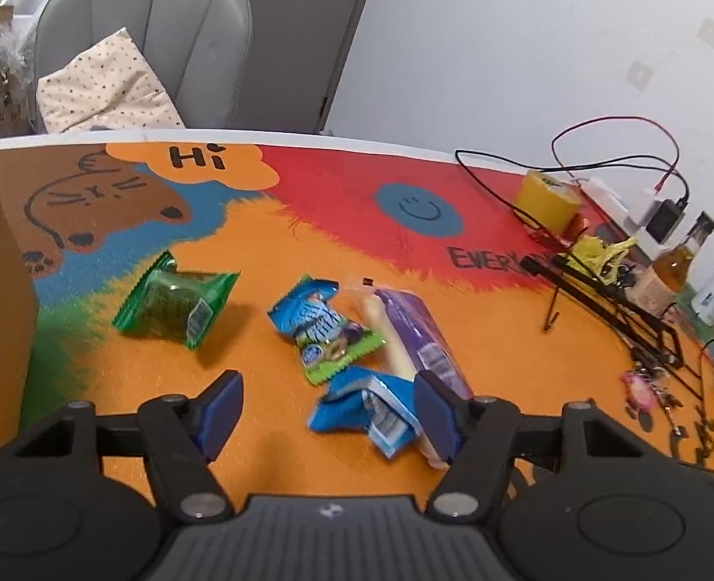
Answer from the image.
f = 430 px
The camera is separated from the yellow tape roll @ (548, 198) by 46.2 cm.
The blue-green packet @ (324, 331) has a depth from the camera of 23.8 cm.
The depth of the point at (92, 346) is 20.2 cm.
